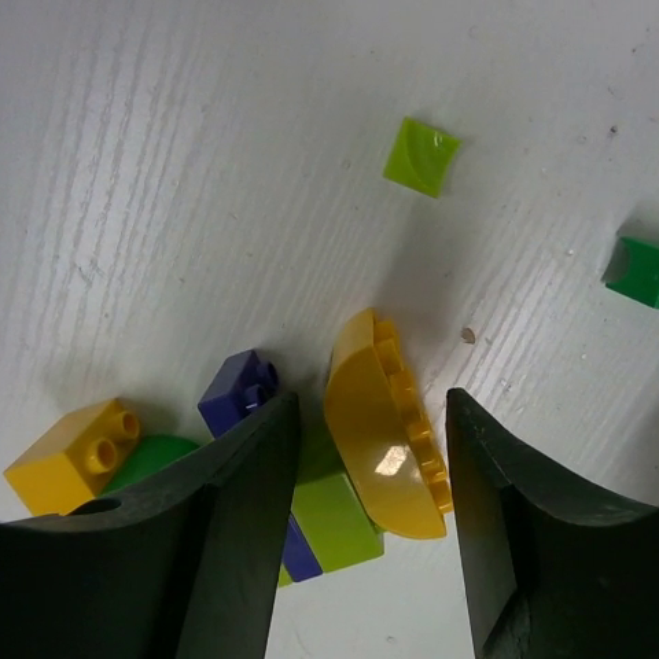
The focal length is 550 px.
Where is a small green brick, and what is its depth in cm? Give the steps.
Location: (423, 151)
Opposite edges: (408, 187), (433, 128)
Size in the image = sqrt((433 - 408)^2 + (187 - 128)^2) = 64 px
Physical size ≈ 1.7 cm
Depth = focal length * physical size / size in the image = 550 * 1.7 / 64 = 14.6 cm
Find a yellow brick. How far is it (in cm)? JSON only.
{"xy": [69, 466], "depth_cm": 13.8}
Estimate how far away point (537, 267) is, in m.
0.161
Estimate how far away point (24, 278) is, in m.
0.156
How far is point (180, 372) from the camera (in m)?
0.168
